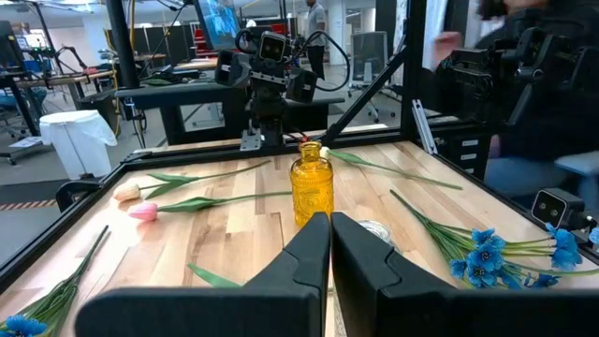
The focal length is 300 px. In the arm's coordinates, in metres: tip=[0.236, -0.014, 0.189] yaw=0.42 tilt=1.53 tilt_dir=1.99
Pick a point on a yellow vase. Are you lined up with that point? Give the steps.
Yellow vase: pixel (311, 168)
Spot straight below the gripper: below the image
Offset right in the image ≈ -0.005 m
Offset up in the image ≈ 0.309 m
Image right, in the arm's axes = (cos(yaw), sin(yaw)) = (cos(0.42), sin(0.42)) = (0.913, 0.408)
Image up, in the arm's axes = (-sin(yaw), cos(yaw)) = (-0.408, 0.913)
Move = offset right * image right + offset up * image up = -0.005 * (0.913, 0.408) + 0.309 * (-0.408, 0.913) = (-0.131, 0.280) m
Target = tip + move = (0.236, -0.014) + (-0.131, 0.280) = (0.105, 0.266) m
Distance to move = sqrt((-0.131)^2 + 0.280^2) = 0.309 m
Lined up (within 0.02 m)? 0.309 >= 0.02, so no
